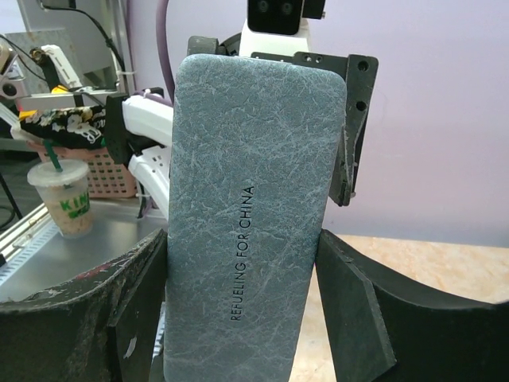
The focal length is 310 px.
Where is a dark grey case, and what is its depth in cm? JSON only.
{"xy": [258, 123], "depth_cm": 11.7}
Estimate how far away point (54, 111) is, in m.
0.753
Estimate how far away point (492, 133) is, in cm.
67.5
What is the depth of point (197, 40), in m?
0.223
